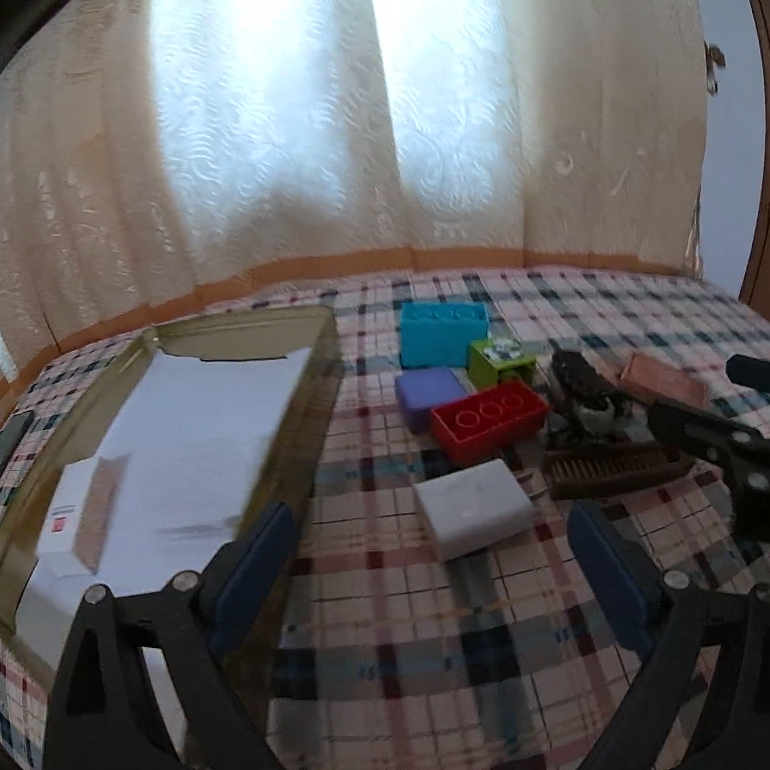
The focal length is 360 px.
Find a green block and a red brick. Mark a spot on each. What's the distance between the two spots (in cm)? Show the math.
Green block: pixel (500, 362), depth ≈ 22.7 cm
Red brick: pixel (491, 418), depth ≈ 20.2 cm
Gap in the image plane ≈ 3.6 cm
Depth gap = 22.7 - 20.2 = 2.5 cm
Distance = √(gap in the image plane² + depth gap²) = √(3.6² + 2.5²) = 4.4 cm
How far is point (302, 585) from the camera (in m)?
0.146
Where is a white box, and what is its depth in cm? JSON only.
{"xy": [473, 516], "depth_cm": 15.3}
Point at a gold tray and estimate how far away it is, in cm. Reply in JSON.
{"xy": [316, 379], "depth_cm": 20.8}
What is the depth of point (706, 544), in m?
0.147
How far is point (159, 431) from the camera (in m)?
0.214
